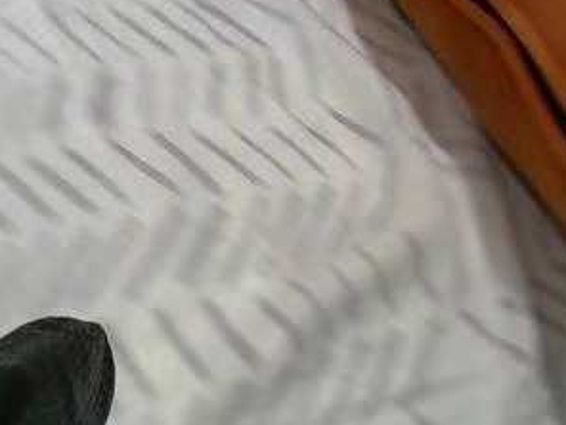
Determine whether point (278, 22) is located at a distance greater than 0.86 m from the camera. no
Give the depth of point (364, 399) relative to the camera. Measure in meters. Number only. 0.279
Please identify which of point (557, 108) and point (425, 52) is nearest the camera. point (557, 108)
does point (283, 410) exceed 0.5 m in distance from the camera no
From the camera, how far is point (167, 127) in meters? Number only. 0.313
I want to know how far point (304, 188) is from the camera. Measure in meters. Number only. 0.313
